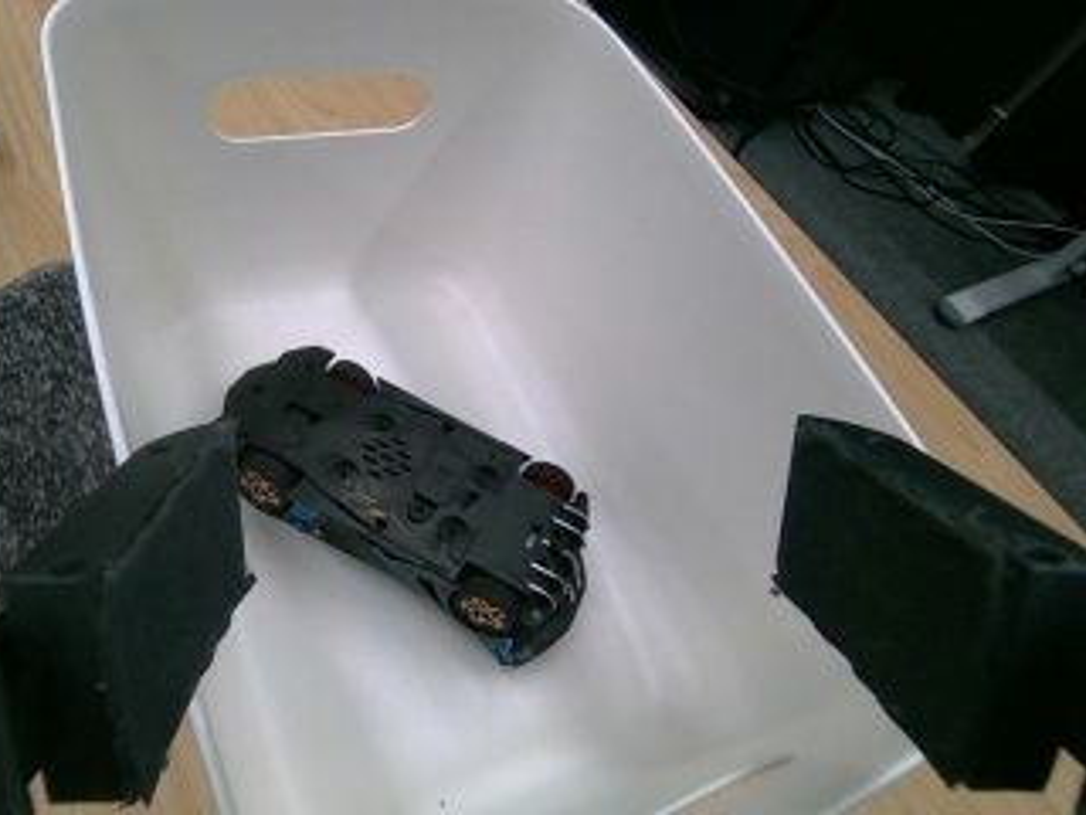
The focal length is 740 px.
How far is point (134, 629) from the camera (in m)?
0.066
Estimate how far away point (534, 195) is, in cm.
31.7
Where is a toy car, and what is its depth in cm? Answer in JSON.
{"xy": [364, 466], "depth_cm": 26.8}
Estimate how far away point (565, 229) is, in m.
0.310
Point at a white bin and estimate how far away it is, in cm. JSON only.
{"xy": [517, 246], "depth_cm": 33.6}
